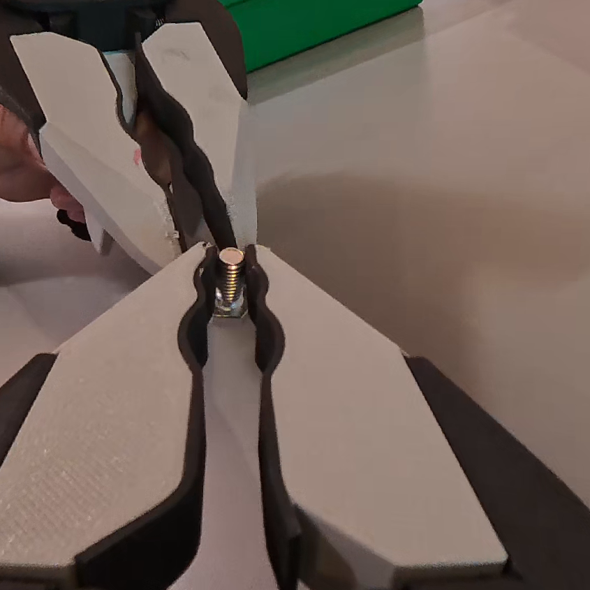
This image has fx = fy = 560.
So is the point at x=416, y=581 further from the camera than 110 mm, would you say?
no

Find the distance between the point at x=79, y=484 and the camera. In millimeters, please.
70

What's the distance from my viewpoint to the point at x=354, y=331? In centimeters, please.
10.3

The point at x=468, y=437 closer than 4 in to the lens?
yes

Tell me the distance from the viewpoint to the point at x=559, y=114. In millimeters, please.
316

